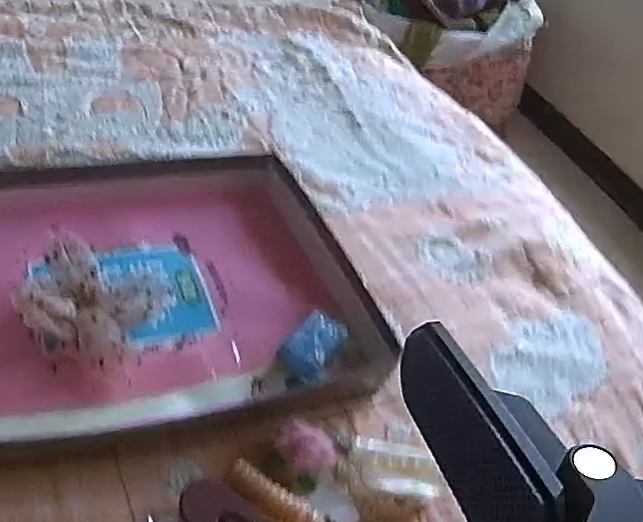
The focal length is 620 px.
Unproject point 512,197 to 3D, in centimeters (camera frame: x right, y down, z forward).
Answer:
(21.4, -6.2, 65.7)

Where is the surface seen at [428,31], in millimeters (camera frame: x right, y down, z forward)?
(312, -594, 1563)

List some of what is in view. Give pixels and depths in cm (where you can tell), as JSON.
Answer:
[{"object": "blue block", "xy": [314, 342], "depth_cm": 40.6}, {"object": "tray", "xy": [334, 248], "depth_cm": 46.8}, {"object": "pink pom-pom", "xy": [303, 445], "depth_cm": 34.9}, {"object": "beaded comb", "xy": [278, 502], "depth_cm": 32.7}, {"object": "lace bow", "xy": [73, 301]}]

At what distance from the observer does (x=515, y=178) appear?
68.9 centimetres

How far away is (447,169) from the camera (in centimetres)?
66.0

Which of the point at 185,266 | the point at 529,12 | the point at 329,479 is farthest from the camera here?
the point at 529,12

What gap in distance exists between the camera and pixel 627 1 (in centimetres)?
155.6

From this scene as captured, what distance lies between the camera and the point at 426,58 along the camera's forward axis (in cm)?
158.6

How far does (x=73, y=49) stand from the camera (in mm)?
634

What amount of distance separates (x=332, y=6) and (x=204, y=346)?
645 mm

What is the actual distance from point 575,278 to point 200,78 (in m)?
0.47

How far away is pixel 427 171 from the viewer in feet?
2.13

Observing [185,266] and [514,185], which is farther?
[514,185]

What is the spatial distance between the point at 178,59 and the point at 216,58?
4.9 cm

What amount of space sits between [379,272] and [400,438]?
151 mm

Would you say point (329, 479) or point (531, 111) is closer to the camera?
point (329, 479)

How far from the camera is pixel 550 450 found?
8.5 centimetres

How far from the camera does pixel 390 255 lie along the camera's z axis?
535 mm
